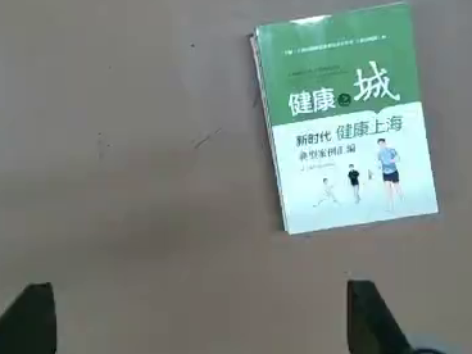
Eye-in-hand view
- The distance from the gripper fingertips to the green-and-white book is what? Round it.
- 17 inches.
